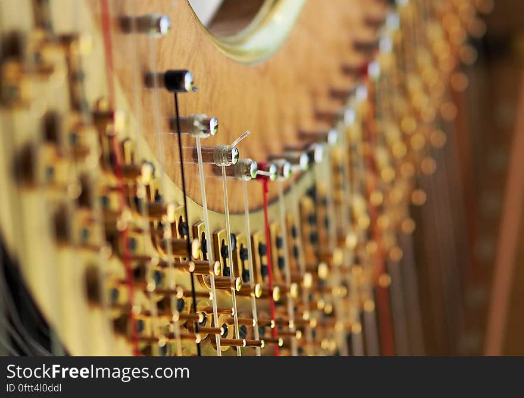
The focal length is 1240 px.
[request] Estimate the depth separation of the spot at (301, 59) relative to the tuning pin at (171, 80). (in millimetres)
[reply] Relative to the camera, the spot at (301, 59) is deeper than the tuning pin at (171, 80) by 173 millimetres.
[request] Please compute the straight-line distance between the red string at (268, 259) and the spot at (146, 263). (in millimetres)
[reply] Going straight from the red string at (268, 259) to the spot at (146, 263) covers 107 millimetres.
[request] Estimate the camera's range to the white nylon string at (208, 240). (in millimetres)
[reply] Seen from the camera, the white nylon string at (208, 240) lies at a depth of 465 millimetres.
